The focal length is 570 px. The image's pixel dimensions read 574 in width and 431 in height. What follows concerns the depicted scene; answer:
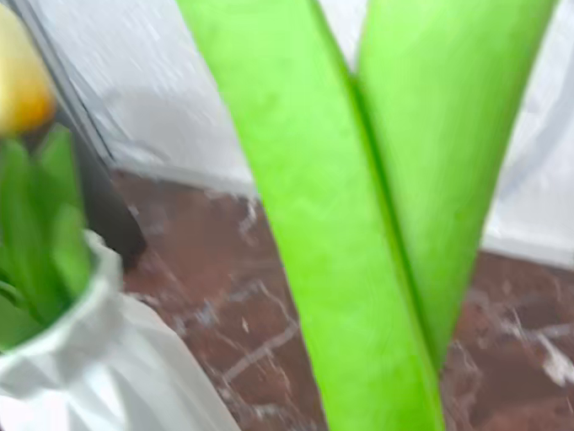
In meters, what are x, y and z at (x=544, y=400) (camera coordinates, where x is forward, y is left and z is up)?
(0.384, -0.189, -0.127)

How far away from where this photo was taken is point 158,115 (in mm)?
799

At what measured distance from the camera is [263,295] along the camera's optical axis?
22.13 inches

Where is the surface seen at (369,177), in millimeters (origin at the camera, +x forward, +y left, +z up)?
(64, -10, 4)

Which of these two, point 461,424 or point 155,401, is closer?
point 155,401

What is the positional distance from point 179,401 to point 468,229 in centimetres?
21.2

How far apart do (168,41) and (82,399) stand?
536 millimetres

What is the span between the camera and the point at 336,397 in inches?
2.79

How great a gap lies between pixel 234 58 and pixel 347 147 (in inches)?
0.60

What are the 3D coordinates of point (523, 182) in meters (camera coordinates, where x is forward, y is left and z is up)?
(0.505, -0.221, 0.028)

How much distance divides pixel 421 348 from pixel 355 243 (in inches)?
0.61

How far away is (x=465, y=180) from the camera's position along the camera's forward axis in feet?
0.215

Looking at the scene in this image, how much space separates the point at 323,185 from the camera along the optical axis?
0.213 ft

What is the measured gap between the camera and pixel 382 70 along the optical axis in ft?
0.211

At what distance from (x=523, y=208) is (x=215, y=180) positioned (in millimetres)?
403

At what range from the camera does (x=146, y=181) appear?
803 millimetres

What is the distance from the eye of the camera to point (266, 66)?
0.064 m

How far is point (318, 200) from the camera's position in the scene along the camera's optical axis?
0.066m
